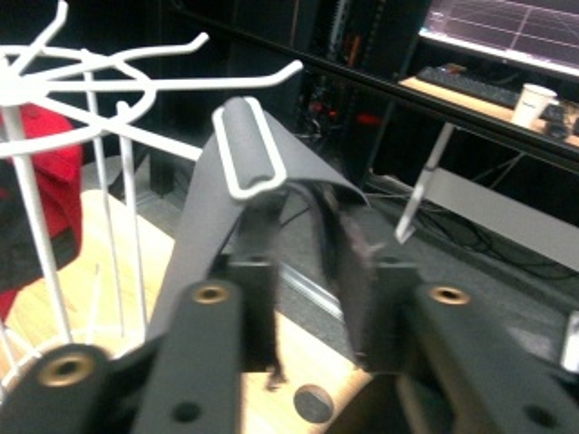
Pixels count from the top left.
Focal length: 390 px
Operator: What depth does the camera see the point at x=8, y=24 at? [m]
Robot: 1.02 m.
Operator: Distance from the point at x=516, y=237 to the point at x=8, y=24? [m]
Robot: 1.82 m.
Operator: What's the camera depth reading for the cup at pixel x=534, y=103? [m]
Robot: 1.05 m.
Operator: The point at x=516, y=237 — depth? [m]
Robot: 1.55 m.
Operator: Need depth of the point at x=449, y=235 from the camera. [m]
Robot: 1.95 m.
